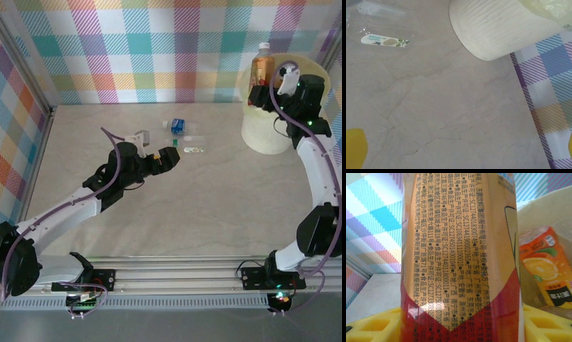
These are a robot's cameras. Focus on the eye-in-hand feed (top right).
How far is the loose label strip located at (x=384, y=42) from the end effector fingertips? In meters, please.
0.278 m from the fingertips.
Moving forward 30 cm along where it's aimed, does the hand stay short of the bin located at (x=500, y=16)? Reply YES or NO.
YES
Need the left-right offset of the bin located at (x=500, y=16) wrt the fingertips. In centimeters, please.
Looks like 7.5 cm to the right.
